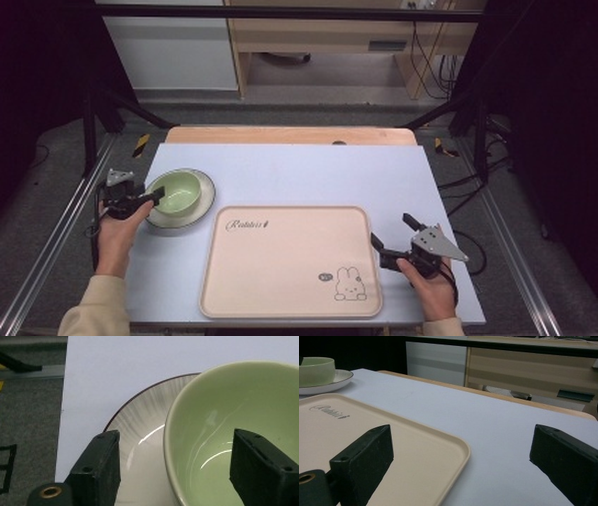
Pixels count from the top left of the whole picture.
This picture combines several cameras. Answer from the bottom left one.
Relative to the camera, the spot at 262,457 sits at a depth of 7.8 cm.
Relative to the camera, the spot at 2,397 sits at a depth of 104.4 cm.
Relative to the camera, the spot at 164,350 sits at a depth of 26.2 cm.
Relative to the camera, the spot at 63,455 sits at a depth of 17.4 cm.
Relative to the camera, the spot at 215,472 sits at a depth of 16.6 cm.
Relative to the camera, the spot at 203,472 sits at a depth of 16.5 cm.
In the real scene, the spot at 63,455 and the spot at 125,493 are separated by 5.8 cm, point to point.
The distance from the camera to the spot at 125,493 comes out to 14.9 cm.
